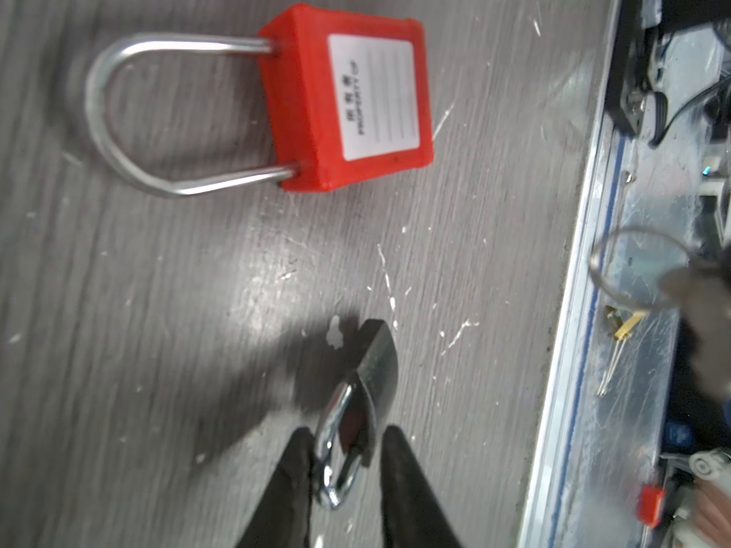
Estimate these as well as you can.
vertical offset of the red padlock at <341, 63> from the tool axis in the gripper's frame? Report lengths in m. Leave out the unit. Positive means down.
-0.087

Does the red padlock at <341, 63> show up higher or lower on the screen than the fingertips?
Higher

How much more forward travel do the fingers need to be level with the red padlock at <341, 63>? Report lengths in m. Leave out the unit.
0.033

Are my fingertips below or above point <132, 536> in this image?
Above

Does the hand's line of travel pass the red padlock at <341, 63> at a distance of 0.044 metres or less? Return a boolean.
False

